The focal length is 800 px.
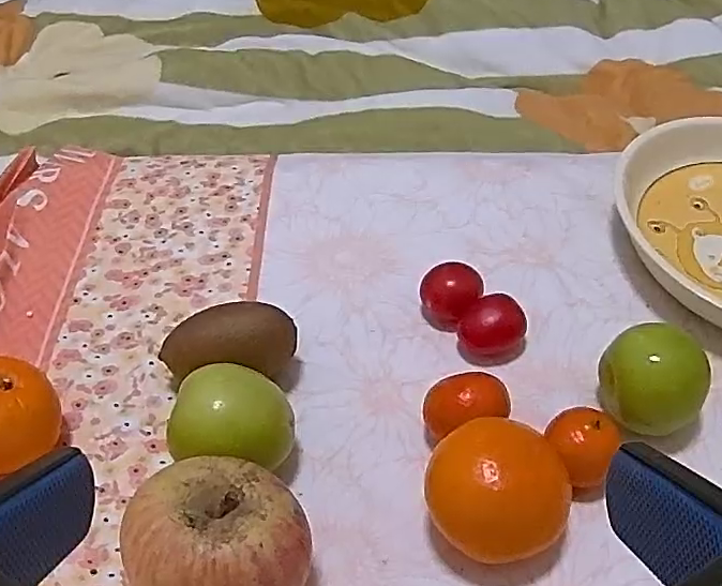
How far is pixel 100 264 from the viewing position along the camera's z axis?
45.5 centimetres

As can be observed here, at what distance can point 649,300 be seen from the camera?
42.2 cm

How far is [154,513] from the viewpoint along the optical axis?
271 mm

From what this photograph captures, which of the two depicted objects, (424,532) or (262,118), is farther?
(262,118)

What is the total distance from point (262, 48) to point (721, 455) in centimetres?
77.9

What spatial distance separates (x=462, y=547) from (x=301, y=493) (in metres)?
0.080

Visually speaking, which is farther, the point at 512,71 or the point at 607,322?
the point at 512,71

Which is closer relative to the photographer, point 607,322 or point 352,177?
point 607,322

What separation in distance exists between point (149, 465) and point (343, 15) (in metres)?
0.783

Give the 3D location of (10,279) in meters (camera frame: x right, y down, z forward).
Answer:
(-0.206, -0.007, 0.439)

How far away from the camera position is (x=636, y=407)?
0.339 meters

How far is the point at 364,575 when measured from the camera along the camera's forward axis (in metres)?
0.316

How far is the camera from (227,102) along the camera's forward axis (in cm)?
89.8

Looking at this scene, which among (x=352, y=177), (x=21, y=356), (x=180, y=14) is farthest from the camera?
(x=180, y=14)

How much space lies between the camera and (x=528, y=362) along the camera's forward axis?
395mm

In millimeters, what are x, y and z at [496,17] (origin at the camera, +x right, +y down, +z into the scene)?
(170, -343, 949)

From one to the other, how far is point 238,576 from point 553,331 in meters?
0.220

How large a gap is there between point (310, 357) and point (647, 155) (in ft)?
0.815

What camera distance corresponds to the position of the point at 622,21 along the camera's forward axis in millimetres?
956

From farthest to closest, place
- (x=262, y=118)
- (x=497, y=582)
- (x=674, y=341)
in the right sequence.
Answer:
1. (x=262, y=118)
2. (x=674, y=341)
3. (x=497, y=582)

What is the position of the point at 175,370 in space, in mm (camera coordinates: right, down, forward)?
(-86, 36, 364)

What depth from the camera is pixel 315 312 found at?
0.423 meters

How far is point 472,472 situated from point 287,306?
0.537 ft
